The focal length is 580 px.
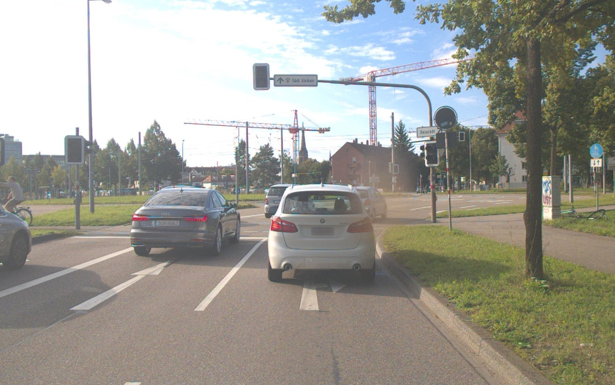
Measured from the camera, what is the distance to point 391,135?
6425 cm

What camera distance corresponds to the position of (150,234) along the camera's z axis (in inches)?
469

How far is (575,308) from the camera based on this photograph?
6329 mm

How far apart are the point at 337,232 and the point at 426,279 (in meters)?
1.51

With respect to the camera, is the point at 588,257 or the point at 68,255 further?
the point at 68,255

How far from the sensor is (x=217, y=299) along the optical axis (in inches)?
320

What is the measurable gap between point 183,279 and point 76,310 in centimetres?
259

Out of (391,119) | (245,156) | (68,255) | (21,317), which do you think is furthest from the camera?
(245,156)

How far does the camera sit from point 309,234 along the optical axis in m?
8.92

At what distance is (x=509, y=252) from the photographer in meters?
11.2

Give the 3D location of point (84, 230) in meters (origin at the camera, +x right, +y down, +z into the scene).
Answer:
(-7.85, 1.26, 20.65)

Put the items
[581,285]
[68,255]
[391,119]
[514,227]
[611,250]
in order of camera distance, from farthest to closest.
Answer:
[391,119]
[514,227]
[68,255]
[611,250]
[581,285]

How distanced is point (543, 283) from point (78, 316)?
5.84m

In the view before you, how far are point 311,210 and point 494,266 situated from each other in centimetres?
336

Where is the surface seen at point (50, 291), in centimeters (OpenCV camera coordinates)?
(-379, 139, 867)

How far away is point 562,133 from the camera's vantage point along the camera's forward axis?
33.3 m

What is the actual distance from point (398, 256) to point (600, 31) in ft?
17.0

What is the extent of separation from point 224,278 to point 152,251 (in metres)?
2.72

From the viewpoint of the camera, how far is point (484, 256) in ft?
35.7

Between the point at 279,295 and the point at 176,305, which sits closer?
the point at 176,305

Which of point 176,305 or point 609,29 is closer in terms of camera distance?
point 176,305

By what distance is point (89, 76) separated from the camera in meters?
26.5

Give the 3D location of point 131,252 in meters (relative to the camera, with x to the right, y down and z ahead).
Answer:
(-4.11, 1.33, 13.66)
